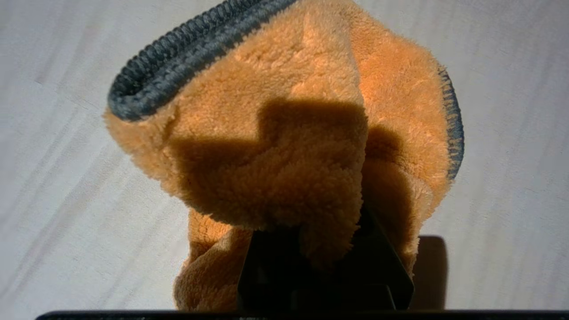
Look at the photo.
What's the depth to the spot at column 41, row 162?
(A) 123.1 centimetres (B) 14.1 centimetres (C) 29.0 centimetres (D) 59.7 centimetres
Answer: B
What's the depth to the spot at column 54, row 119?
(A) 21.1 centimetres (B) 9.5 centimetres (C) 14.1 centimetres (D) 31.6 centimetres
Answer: C
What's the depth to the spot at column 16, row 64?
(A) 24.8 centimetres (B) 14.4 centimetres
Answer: B
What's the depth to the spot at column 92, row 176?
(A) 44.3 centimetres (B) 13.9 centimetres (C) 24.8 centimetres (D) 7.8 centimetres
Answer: B
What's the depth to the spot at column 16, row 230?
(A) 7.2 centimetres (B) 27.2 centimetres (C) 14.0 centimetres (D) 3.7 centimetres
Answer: C
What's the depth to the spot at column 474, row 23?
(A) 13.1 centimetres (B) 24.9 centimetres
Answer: A
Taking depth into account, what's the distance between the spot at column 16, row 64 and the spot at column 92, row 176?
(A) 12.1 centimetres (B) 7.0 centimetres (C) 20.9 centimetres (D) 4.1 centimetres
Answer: B
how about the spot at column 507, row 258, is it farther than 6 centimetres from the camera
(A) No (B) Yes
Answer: B
